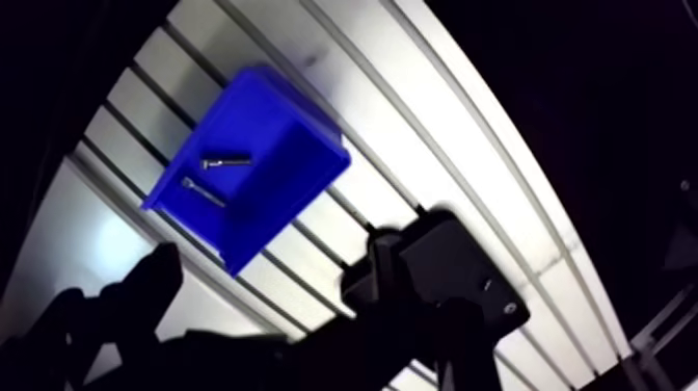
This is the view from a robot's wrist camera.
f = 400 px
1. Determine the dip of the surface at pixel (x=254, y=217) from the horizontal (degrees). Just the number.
76
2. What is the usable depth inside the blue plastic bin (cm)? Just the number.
7.2
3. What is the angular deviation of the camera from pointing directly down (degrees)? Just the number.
27
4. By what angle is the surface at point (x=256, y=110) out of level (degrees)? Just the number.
2
